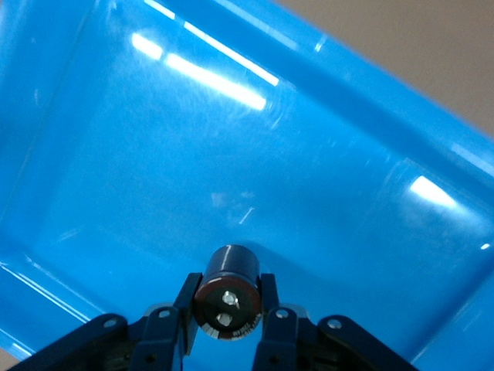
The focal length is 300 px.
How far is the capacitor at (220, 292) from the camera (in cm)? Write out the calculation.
Physical size ≈ 2.9 cm
Endpoints: (196, 292), (258, 292)
Size in pixels = 258 - 196 = 62 px
Depth = focal length * physical size / size in pixels = 300 * 2.9 / 62 = 14.0 cm
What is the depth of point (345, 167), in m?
0.174
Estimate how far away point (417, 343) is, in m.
0.188
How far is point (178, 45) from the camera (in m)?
0.172
